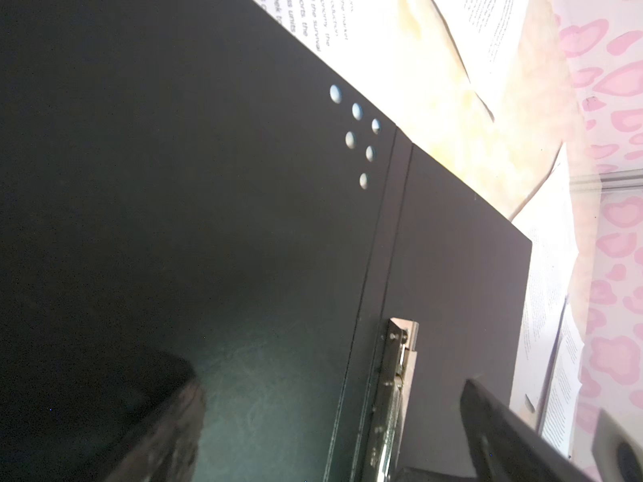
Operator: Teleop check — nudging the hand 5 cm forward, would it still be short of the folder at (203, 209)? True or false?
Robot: false
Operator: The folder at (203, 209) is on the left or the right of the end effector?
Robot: left
